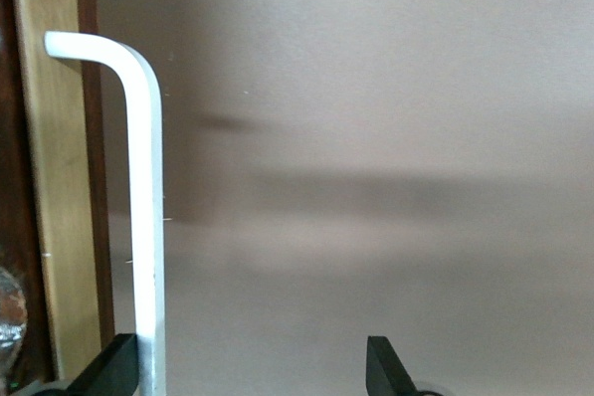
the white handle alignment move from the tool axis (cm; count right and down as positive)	(-3.4, -10.6)
